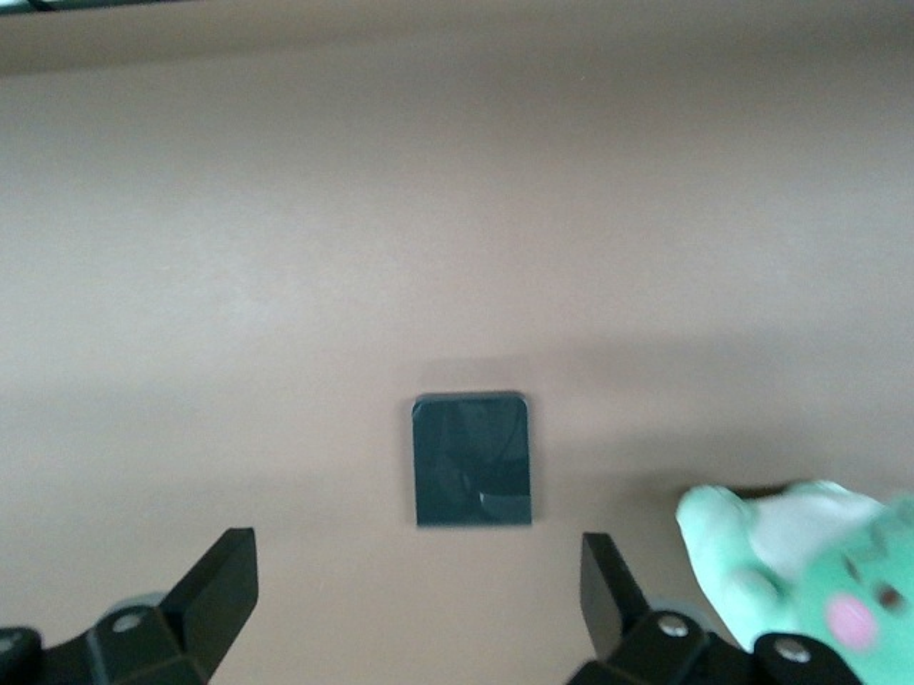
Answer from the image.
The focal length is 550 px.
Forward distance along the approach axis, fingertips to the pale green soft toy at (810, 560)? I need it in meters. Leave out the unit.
0.065
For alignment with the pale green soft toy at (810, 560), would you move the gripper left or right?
right
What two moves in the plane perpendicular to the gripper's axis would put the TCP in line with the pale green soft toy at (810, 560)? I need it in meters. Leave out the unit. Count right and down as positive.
(0.161, 0.041)
